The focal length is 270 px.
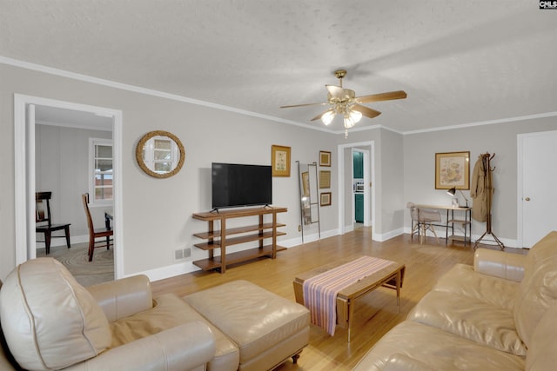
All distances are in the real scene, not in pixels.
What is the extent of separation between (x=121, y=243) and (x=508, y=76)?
477 cm

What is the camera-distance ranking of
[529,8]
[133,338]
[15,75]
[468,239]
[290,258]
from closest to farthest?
[133,338] < [529,8] < [15,75] < [290,258] < [468,239]

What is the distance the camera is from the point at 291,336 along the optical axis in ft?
5.58

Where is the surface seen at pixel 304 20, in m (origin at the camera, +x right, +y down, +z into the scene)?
(0.19, -1.19, 1.92)

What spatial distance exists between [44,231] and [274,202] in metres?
3.95

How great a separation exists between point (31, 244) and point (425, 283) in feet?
14.3

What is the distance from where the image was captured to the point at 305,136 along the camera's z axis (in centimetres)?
532

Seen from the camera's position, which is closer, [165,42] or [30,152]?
[165,42]

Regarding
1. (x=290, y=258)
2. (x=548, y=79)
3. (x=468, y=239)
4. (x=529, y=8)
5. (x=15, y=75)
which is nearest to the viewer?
(x=529, y=8)

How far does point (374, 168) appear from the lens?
556cm

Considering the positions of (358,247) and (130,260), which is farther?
(358,247)

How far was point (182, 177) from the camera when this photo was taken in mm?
3645

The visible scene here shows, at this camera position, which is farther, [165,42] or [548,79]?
[548,79]

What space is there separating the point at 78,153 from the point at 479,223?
8.22 metres

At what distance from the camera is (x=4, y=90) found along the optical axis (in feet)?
8.14

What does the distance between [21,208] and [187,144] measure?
1835 millimetres

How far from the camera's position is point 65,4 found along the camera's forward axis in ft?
5.75

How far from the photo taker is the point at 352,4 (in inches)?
68.8

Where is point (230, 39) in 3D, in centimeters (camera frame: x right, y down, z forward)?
(-40, -120, 218)

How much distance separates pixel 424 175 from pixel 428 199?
1.73ft

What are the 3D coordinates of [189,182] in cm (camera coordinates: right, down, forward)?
(-125, -5, 371)

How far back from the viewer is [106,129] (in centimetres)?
561

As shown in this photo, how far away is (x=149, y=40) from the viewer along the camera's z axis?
219 centimetres
